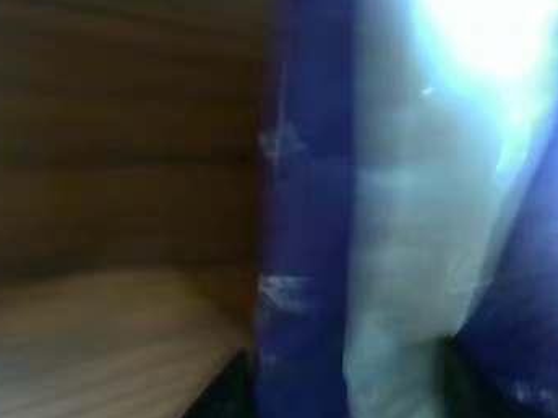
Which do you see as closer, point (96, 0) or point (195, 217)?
point (96, 0)

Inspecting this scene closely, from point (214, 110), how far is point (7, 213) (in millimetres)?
58

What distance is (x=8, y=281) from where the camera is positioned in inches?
4.83

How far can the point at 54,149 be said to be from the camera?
12.6 centimetres

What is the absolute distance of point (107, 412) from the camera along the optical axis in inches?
5.47

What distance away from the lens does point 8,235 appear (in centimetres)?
12.2

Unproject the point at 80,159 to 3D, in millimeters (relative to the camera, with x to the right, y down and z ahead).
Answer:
(-46, -12, 130)

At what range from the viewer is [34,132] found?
12.3 centimetres

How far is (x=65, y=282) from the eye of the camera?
130 millimetres

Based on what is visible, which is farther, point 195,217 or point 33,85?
point 195,217

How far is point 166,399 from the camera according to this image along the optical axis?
0.488ft

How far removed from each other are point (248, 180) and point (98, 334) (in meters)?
0.058

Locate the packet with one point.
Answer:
[446, 182]

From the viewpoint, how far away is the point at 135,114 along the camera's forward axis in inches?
5.40

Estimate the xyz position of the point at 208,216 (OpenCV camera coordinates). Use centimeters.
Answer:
(-1.9, 0.2, 15.3)

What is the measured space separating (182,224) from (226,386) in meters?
0.076

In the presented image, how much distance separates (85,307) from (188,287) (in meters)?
0.028

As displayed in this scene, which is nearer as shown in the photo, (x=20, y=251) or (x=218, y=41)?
(x=20, y=251)
